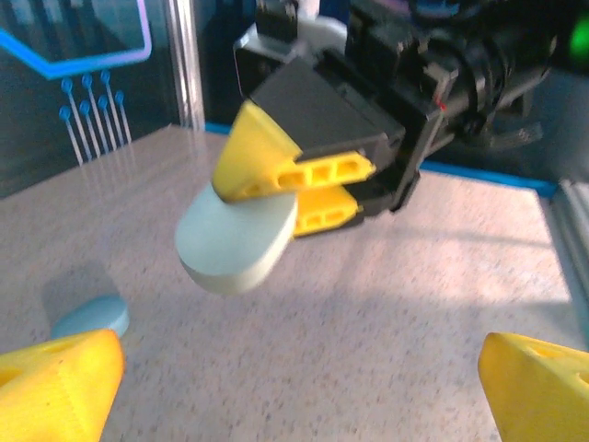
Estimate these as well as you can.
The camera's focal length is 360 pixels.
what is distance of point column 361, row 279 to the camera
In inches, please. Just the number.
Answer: 14.8
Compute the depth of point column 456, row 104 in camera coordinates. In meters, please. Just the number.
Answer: 0.171
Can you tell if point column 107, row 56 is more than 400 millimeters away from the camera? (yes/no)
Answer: yes
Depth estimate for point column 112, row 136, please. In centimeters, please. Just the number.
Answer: 64.6
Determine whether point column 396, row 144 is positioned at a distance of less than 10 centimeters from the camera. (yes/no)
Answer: no
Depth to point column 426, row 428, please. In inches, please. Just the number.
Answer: 9.8
